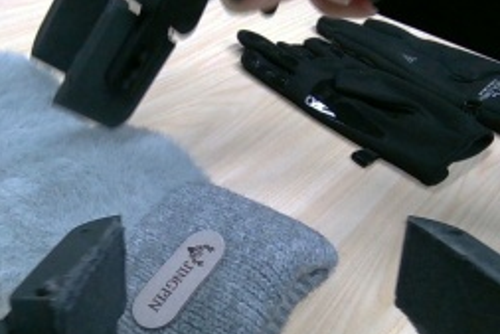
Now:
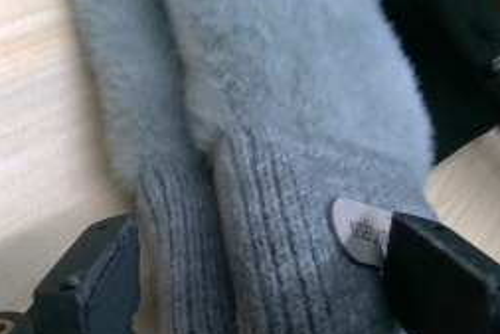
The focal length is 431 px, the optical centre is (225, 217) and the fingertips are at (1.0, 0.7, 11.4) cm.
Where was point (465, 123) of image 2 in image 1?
[456, 142]
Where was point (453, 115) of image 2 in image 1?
[443, 140]
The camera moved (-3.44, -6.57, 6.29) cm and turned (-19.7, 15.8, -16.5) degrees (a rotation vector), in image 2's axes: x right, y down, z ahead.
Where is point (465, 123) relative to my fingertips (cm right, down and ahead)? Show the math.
Same point in image 1: (456, 142)
Lens distortion: small
Without the rotation = (456, 142) rotated by (19.7, -15.8, 16.5) degrees = (366, 48)
Shift in x = 366 - 465 = -99 px
Pixels from centre = 366 - 225 = 141 px
Depth = (focal length · move right - pixels from centre · move ahead) / shift = (431 · (-3.44) - 141 · 6.29) / (-99) = (-1482.64 - 886.89) / (-99) = -2369.53 / (-99) = 23.9 cm
Right of the camera = (x - centre x) · depth / focal length = (465 - 225) · 23.9 / 431 = 13.3 cm
Down from the camera = (y - centre y) · depth / focal length = (123 - 217) · 23.9 / 431 = -5.2 cm
Offset = (right, down, depth) - fingertips = (13.3, -5.2, 23.9) - (1.0, 0.7, 11.4) = (12.3, -5.9, 12.5) cm
Would the fingertips close on that exact spot? no
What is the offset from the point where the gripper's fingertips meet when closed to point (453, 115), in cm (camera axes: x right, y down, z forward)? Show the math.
Same point in image 1: (443, 140)
Lens distortion: small
Without the rotation = (443, 140) rotated by (19.7, -15.8, 16.5) degrees = (357, 41)
Shift in x = 357 - 453 = -96 px
Pixels from centre = 357 - 225 = 132 px
Depth = (focal length · move right - pixels from centre · move ahead) / shift = (431 · (-3.44) - 132 · 6.29) / (-96) = (-1482.64 - 830.28) / (-96) = -2312.92 / (-96) = 24.1 cm
Right of the camera ≈ 12.9 cm
Down from the camera ≈ -5.7 cm
Offset = (right, down, depth) - fingertips = (12.9, -5.7, 24.1) - (1.0, 0.7, 11.4) = (11.9, -6.4, 12.7) cm
Would the fingertips close on that exact spot? no
